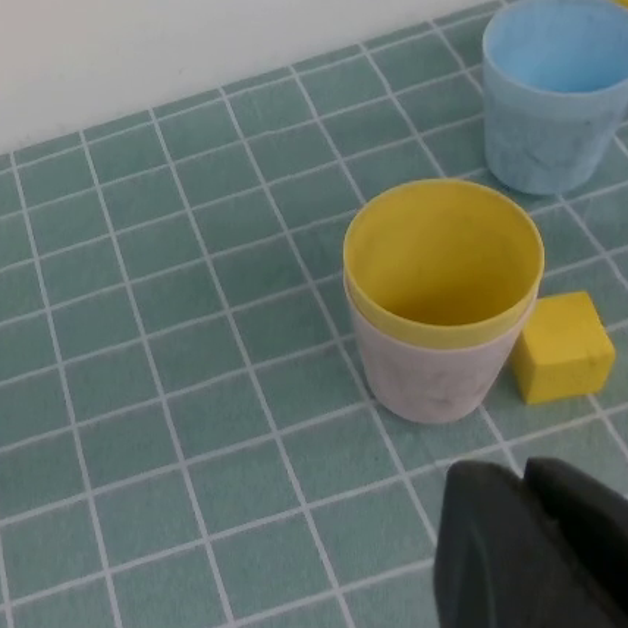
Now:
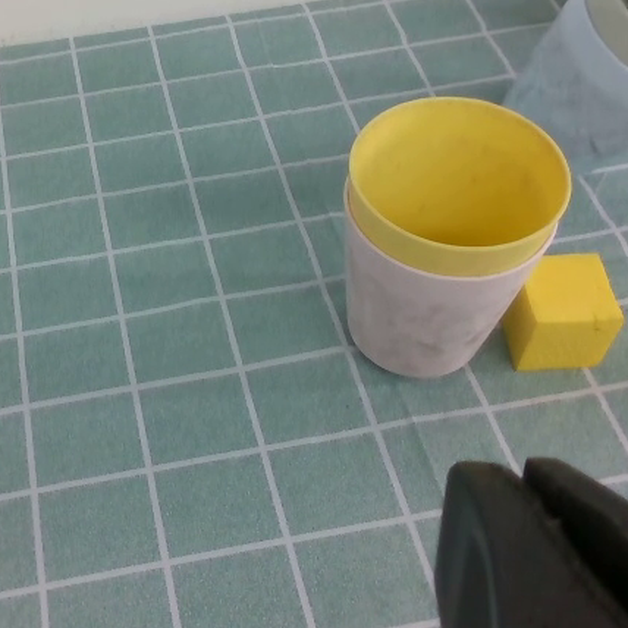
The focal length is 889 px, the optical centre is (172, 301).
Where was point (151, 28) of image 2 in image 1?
[153, 111]
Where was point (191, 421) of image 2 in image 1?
[237, 490]
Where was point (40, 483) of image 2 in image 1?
[111, 564]
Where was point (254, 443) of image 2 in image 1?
[296, 503]
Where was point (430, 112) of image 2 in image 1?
[410, 196]
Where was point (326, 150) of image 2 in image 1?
[328, 209]
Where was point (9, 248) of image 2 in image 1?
[53, 345]
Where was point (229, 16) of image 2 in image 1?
[223, 89]
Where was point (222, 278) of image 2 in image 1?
[248, 348]
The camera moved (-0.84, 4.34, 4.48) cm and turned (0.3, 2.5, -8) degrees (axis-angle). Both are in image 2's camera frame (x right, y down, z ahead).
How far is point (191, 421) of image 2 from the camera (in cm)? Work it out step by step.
In image 1: (237, 490)
Lens distortion: small
Without the rotation = (237, 490) rotated by (-0.3, -2.5, 8) degrees = (171, 499)
Disparity in y = 499 - 421 = 78 px
Pixels from centre = 499 - 301 = 198 px
Depth = (focal length * move down - pixels from centre * move ahead) / disparity = (889 * 4.34 - 198 * 4.48) / 78 = (3858.26 - 887.04) / 78 = 2971.22 / 78 = 38.1 cm
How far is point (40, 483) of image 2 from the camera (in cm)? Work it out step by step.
In image 1: (111, 564)
Lens distortion: small
Without the rotation = (111, 564) rotated by (-0.3, -2.5, 8) degrees = (35, 557)
Disparity in y = 557 - 483 = 74 px
Pixels from centre = 557 - 301 = 256 px
Depth = (focal length * move down - pixels from centre * move ahead) / disparity = (889 * 4.34 - 256 * 4.48) / 74 = (3858.26 - 1146.88) / 74 = 2711.38 / 74 = 36.6 cm
